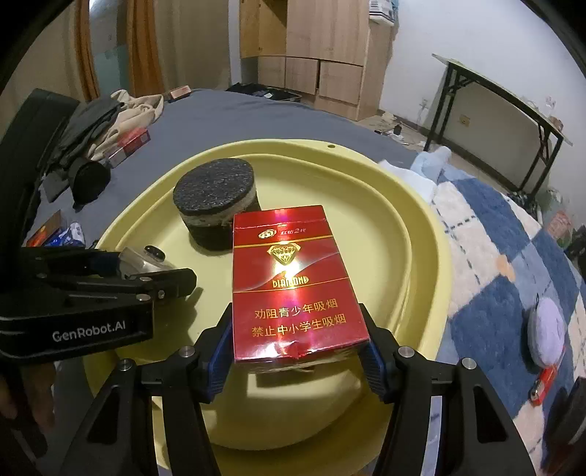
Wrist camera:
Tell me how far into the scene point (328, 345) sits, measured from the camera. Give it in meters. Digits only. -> 0.083
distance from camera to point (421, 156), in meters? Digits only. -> 0.257
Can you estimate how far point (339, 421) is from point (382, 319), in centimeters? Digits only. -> 6.7
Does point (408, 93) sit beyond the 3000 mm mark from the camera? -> No.
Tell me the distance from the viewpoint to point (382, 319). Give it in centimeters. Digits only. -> 12.7
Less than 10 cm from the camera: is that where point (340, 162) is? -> No.
